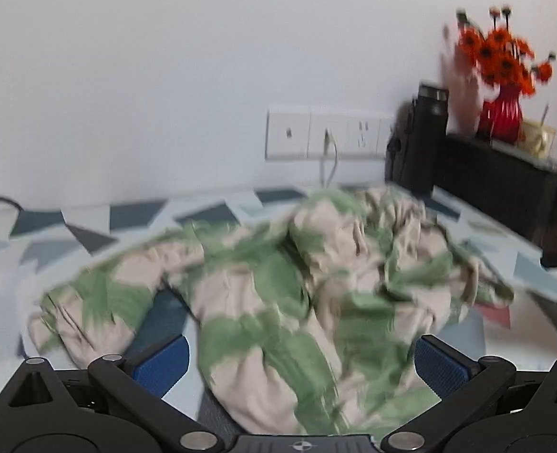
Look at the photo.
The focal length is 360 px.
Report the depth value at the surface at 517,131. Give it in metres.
0.674
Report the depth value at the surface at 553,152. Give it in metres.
0.656
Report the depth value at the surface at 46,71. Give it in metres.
0.457
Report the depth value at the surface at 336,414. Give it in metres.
0.236
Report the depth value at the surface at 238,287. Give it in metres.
0.374
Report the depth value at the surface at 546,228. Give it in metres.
0.614
